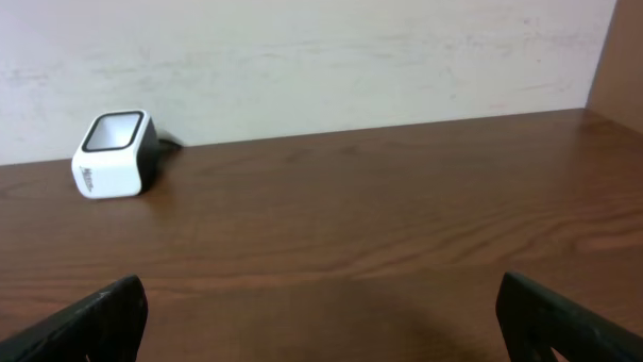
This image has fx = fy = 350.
In three-dimensional space, how far apart are the surface at (327, 186) and the wall at (352, 54)? Use a full sentence.
From the surface at (327, 186) to the wall at (352, 54) it is 22.1 cm.
Quick one: depth of the surface at (462, 95)? Use a full sentence.
Looking through the camera, the surface at (462, 95) is about 56.9 cm away.
camera distance: the surface at (105, 311) less than the surface at (73, 198)? Yes or no?
yes
Does the camera see the surface at (99, 348) from a shorter distance than the surface at (327, 186)? Yes or no?
yes
How far does the camera sit from the wall at (352, 54)? Use a full sentence.
The wall at (352, 54) sits 52.8 cm from the camera.
